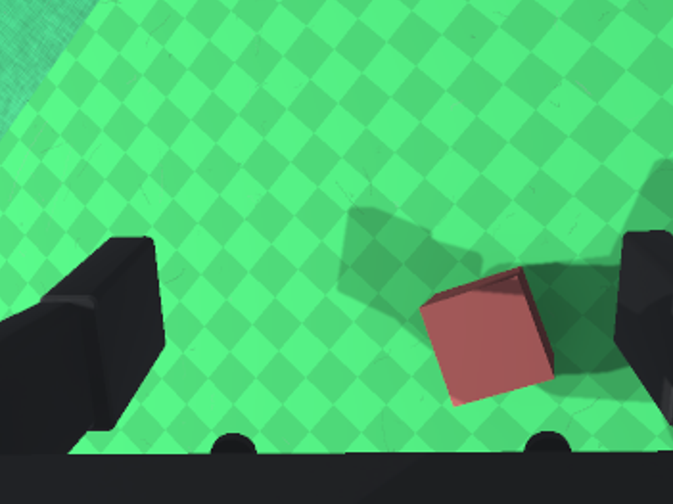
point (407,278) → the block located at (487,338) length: 4 centimetres
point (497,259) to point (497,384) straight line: 4 centimetres
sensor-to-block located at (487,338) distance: 17 centimetres
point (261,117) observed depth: 21 centimetres
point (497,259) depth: 19 centimetres
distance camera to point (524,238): 19 centimetres
